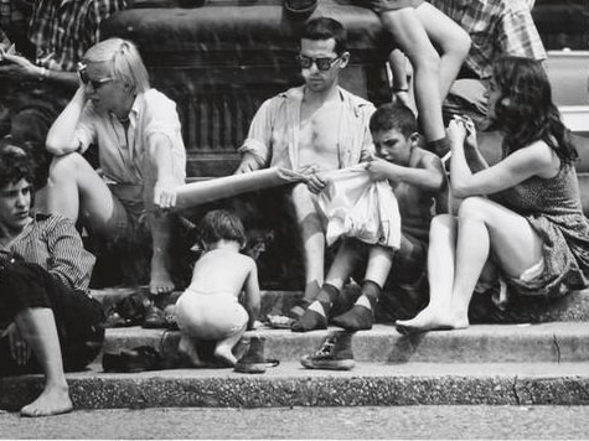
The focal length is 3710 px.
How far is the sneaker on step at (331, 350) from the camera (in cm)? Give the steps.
Edges: (300, 361), (354, 360)
Actual span ≈ 22.2 cm
Span in the image = sqrt((354 - 300)^2 + (361 - 360)^2) = 54 px
Distance from the camera = focal length * actual span / span in the image = 3710 * 22.2 / 54 = 1525.2 cm
